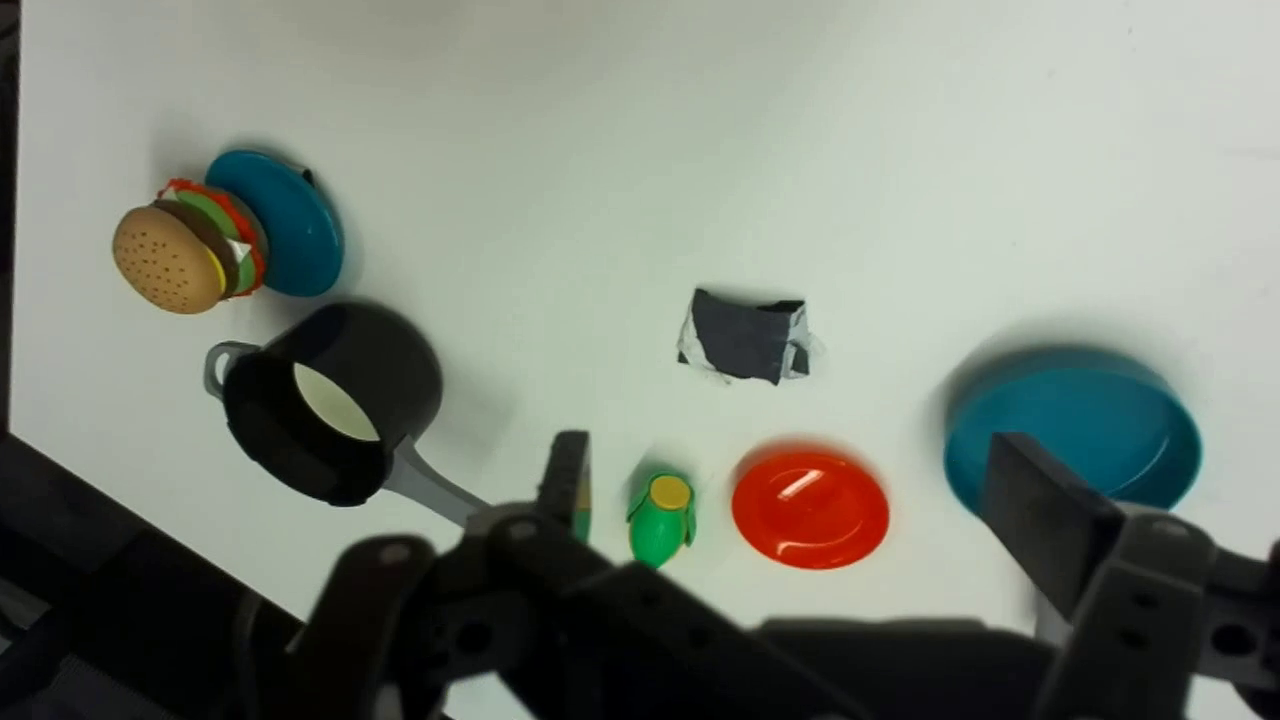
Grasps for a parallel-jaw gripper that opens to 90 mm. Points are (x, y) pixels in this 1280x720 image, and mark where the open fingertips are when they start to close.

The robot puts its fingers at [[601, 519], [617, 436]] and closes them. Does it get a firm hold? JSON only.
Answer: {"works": false, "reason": "misses"}

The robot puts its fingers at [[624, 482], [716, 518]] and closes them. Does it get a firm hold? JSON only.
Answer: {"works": true}

